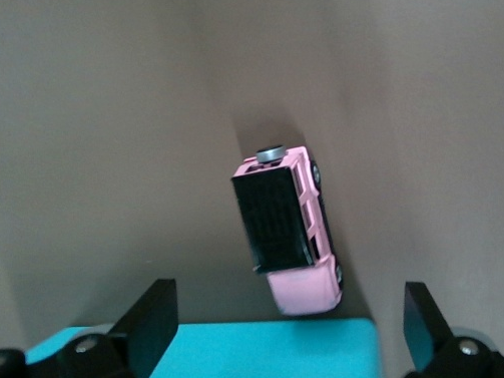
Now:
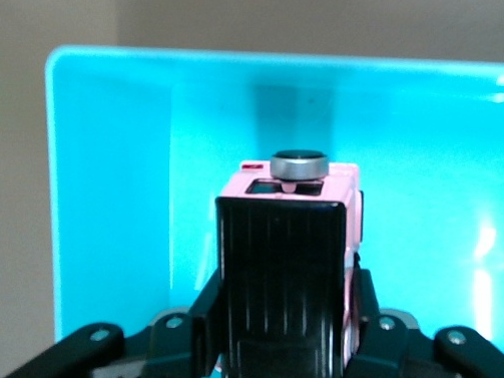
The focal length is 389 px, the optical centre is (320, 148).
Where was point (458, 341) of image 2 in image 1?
on the gripper
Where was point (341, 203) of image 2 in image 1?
moved
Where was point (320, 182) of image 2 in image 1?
moved
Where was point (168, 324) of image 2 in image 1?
on the gripper
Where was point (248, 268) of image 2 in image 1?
moved
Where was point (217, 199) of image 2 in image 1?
moved
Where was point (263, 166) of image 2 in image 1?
moved
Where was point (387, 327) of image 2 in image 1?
on the gripper
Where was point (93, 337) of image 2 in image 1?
on the gripper
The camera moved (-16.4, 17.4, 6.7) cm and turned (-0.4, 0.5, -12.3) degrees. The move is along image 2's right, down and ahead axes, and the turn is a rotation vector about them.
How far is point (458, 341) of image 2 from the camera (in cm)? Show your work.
Same point in image 1: it moves with the camera, so can't triangulate
Estimated depth ≈ 10.4 cm
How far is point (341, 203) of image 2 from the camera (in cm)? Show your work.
Same point in image 1: it moved, so can't triangulate
Estimated depth ≈ 12.9 cm
